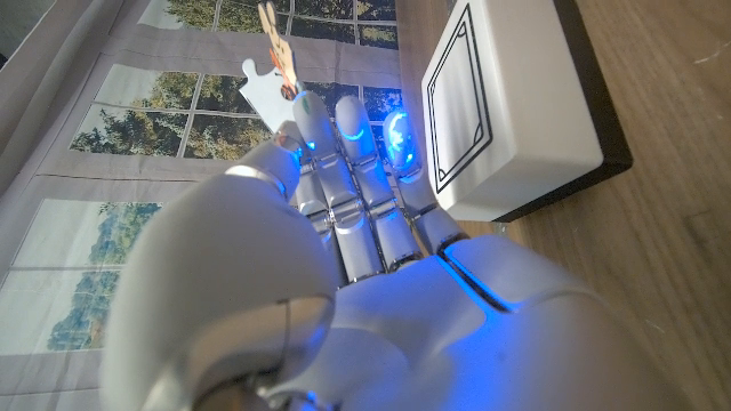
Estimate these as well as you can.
How far does the camera sit from the spot at [123, 379]? around 0.038 metres
Does the spot at [507, 89] lie farther from the camera than the spot at [546, 223]? no
How far apart are the spot at [122, 83] and the spot at [123, 379] in real space, point to point? around 0.792 metres
